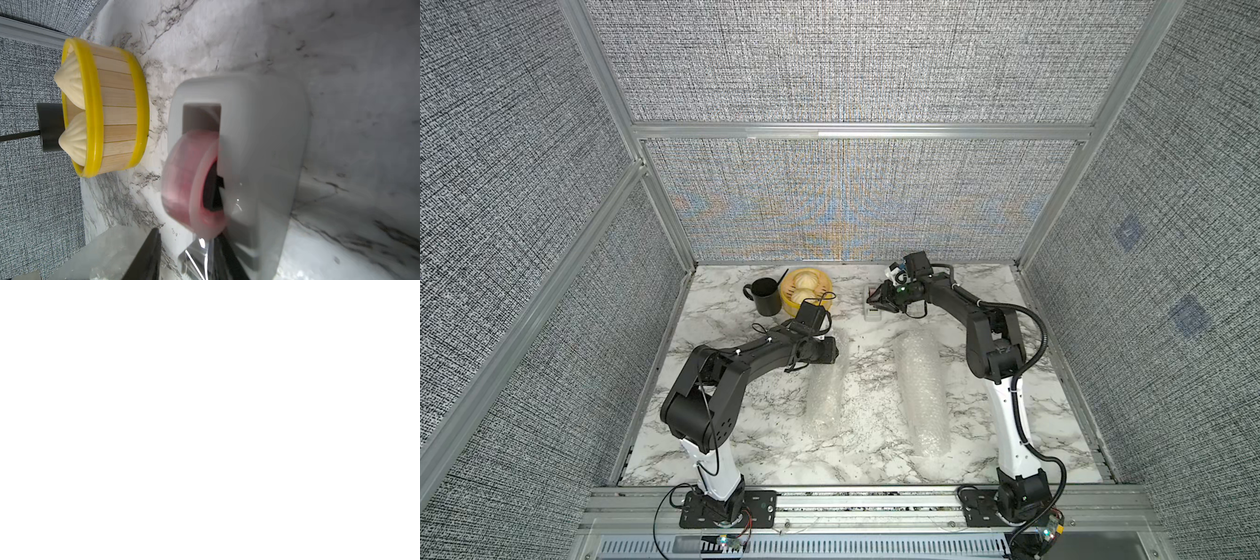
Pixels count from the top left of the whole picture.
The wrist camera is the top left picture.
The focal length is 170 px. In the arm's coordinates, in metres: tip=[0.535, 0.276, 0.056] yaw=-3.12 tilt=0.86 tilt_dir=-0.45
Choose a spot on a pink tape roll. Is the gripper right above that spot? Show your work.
Pink tape roll: pixel (186, 180)
Going straight down, the gripper lands at: (226, 215)
Gap right in the image ≈ 0.018 m (as if seen from straight overhead; perspective puts the point's pixel left of the landing spot)
Gap up in the image ≈ 0.041 m
Image right, in the arm's axes = (cos(yaw), sin(yaw)) = (cos(-3.12), sin(-3.12)) = (-1.000, -0.022)
Image up, in the arm's axes = (-sin(yaw), cos(yaw)) = (0.022, -1.000)
Move = gap right × image right + gap up × image up = 0.018 × (-1.000, -0.022) + 0.041 × (0.022, -1.000) = (-0.017, -0.041) m
New position = tip + move = (0.535, 0.276) + (-0.017, -0.041) = (0.518, 0.235) m
Length of the move = √((-0.017)² + (-0.041)²) = 0.044 m
Lined up (within 0.02 m)? 0.044 ≥ 0.02, so no
